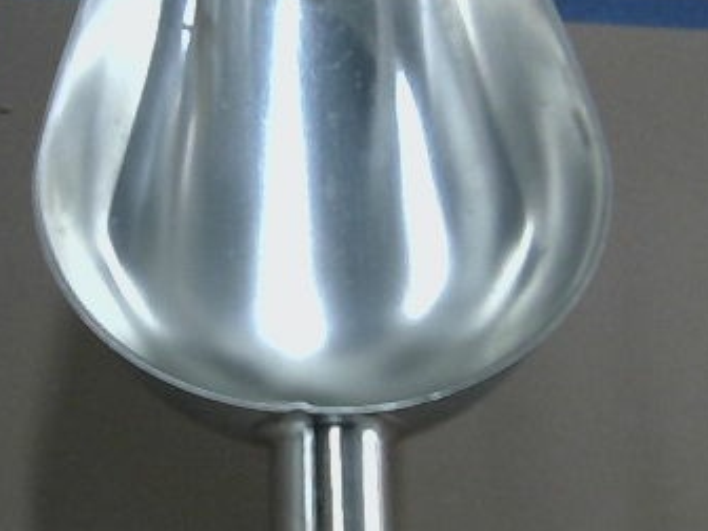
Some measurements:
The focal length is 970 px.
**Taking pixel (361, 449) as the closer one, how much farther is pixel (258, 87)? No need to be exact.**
Something like 37 mm.

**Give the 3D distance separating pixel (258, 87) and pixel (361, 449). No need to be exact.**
Just about 68 mm.

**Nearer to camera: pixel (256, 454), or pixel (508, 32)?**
Closer: pixel (508, 32)

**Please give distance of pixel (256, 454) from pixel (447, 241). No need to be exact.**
approx 121 mm

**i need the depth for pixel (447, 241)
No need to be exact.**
Pixel (447, 241) sits about 157 mm away.

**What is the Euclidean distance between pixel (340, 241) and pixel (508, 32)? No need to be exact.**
Roughly 51 mm.

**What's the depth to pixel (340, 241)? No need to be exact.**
About 155 mm from the camera.

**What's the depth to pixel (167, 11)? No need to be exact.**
Somewhere near 171 mm.

